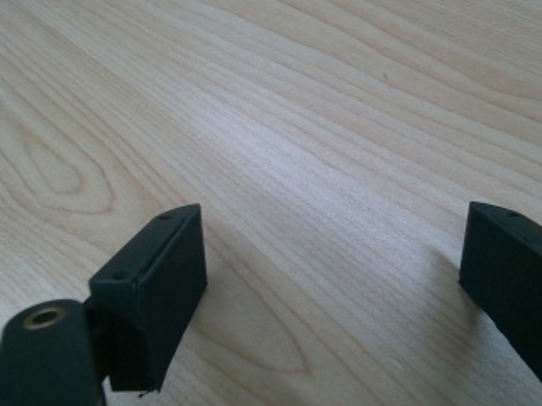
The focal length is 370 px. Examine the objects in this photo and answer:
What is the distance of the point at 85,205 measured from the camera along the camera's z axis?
12.1 centimetres

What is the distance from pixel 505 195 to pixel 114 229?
124mm

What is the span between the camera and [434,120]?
5.05 inches

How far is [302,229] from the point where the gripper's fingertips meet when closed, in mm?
9

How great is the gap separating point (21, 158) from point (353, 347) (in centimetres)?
12.5

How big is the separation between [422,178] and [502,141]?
3.5 centimetres

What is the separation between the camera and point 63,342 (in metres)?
0.057

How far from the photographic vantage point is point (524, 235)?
0.226 feet

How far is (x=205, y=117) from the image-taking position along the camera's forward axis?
0.136 meters

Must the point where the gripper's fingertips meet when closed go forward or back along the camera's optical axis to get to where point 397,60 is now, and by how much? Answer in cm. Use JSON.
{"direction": "forward", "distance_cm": 3.4}

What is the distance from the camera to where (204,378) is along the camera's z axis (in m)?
0.094

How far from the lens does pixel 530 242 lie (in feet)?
0.217

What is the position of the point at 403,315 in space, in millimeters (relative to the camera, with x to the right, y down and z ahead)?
(36, 31, 97)

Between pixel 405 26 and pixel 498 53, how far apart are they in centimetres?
4.0

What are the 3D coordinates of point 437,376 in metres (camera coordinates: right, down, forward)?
(0.042, 0.044, 0.089)

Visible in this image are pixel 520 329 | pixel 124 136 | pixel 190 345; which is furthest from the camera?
pixel 124 136

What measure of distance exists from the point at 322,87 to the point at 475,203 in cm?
7.7

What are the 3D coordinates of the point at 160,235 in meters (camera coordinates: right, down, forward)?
(-0.022, 0.007, 0.077)

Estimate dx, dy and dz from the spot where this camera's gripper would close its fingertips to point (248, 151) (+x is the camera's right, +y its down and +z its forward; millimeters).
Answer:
(-27, -26, 16)

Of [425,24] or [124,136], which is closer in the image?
[124,136]

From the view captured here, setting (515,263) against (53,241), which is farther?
(53,241)

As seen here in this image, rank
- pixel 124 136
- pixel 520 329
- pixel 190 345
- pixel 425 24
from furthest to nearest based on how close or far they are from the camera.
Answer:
pixel 425 24, pixel 124 136, pixel 190 345, pixel 520 329

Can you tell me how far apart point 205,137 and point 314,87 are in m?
0.046

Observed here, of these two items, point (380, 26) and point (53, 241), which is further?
point (380, 26)

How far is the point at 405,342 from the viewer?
9.3 centimetres

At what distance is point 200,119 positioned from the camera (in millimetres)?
136

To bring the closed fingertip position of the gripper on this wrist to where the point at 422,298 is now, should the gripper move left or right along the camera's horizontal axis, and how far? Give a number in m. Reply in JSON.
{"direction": "right", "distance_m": 0.023}
